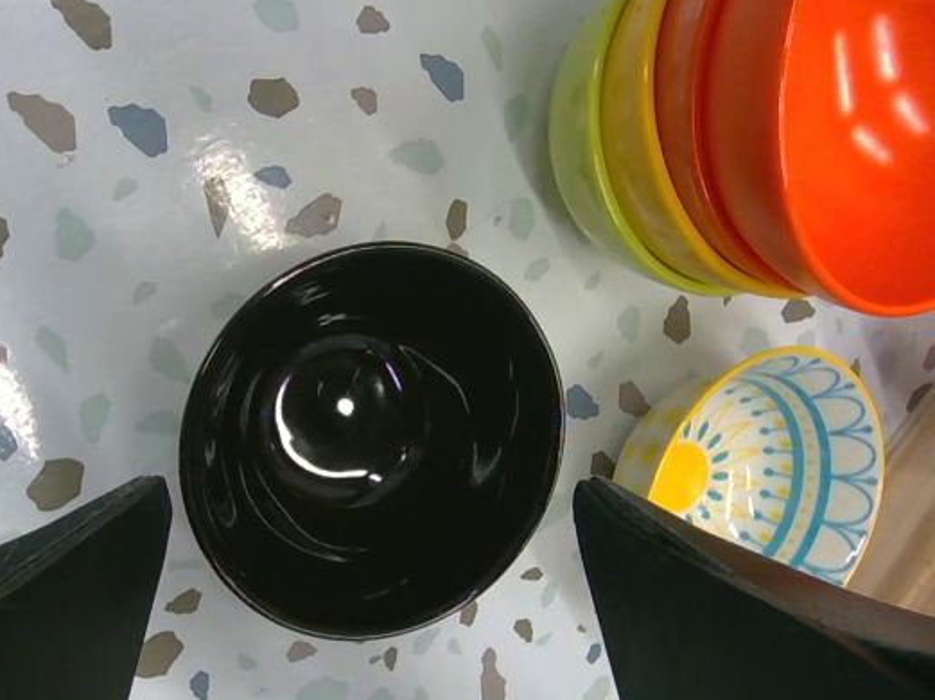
which closer to hand, the black bowl near x=374, y=420 or the patterned bowl near x=761, y=453:
The black bowl
